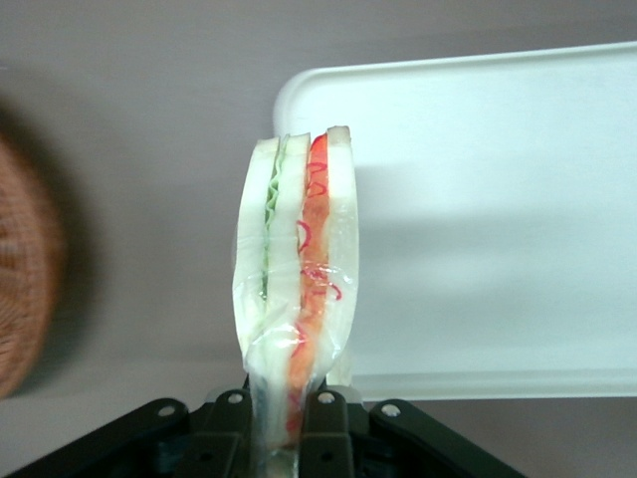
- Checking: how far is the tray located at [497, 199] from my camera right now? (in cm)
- 29.4 cm
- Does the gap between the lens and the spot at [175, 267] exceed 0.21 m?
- yep
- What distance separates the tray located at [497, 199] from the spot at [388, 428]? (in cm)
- 24.0 cm
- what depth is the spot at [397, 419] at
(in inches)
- 4.1 in
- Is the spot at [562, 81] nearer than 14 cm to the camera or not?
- nope
